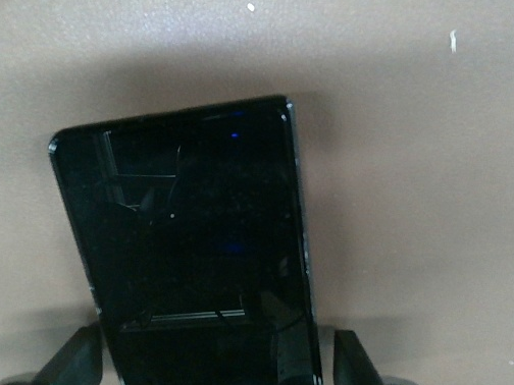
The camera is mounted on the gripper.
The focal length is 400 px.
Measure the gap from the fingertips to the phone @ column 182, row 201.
7.5 centimeters

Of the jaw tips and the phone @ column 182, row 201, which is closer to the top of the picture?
the phone @ column 182, row 201

